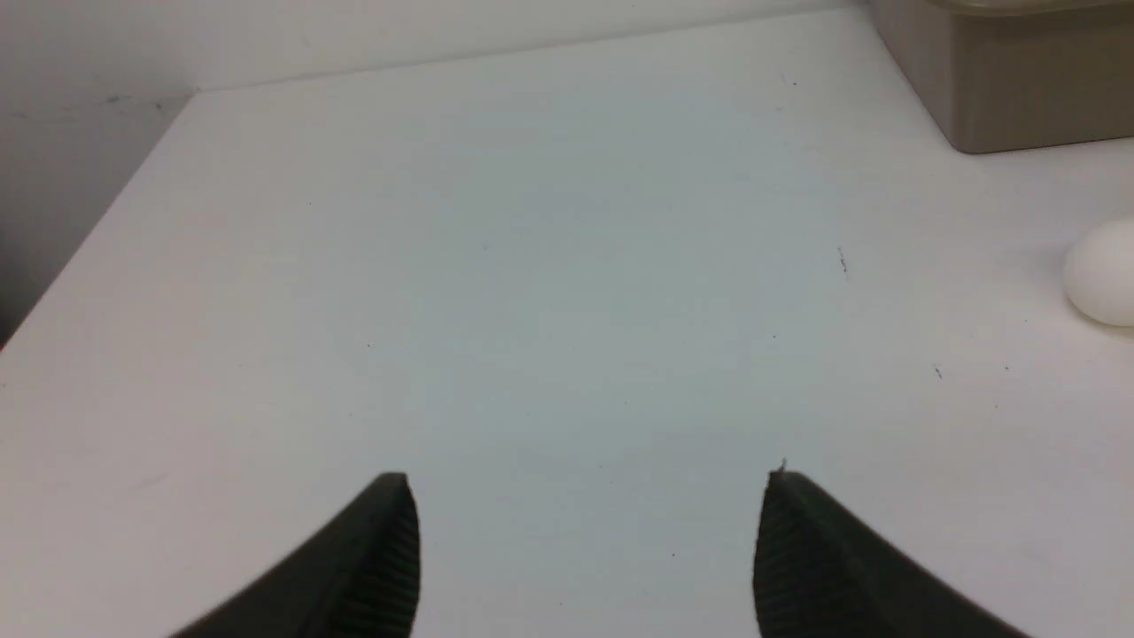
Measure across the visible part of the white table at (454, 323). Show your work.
True size ≈ 48.4 cm
Opposite edges: (27, 323), (1089, 323)
Size in the image = 1089 − 27 = 1062 px
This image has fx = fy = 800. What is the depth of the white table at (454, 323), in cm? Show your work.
Distance = focal length × true size / size in the image = 800 × 48.4 / 1062 = 36.5 cm
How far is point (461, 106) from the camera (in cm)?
51.2
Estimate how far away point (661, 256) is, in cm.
37.7
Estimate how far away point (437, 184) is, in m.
0.449
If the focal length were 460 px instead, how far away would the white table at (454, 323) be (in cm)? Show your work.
Distance = focal length × true size / size in the image = 460 × 48.4 / 1062 = 21.0 cm
